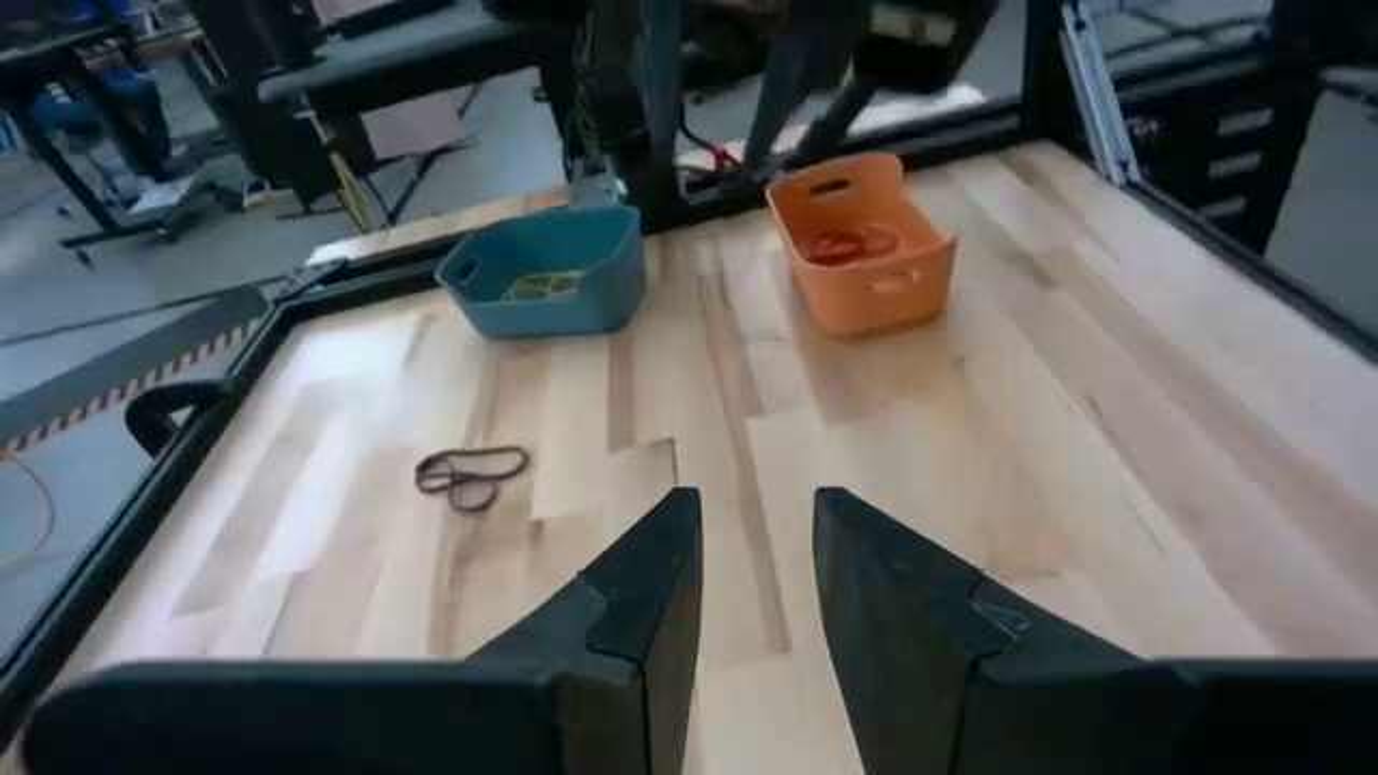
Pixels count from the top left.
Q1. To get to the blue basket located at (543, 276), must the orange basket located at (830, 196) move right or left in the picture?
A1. Left.

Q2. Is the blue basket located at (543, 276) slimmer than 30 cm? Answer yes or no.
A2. Yes.

